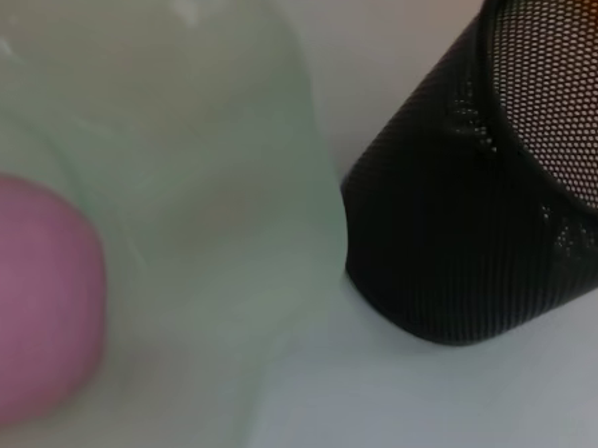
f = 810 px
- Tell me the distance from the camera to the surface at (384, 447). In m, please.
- 0.263 metres
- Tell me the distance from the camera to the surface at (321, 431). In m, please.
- 0.259 metres
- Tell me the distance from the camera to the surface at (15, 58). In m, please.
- 0.267 metres
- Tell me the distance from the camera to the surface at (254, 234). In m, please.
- 0.236 metres
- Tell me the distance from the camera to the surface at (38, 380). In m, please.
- 0.202 metres
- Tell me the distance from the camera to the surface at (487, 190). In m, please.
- 0.209 metres
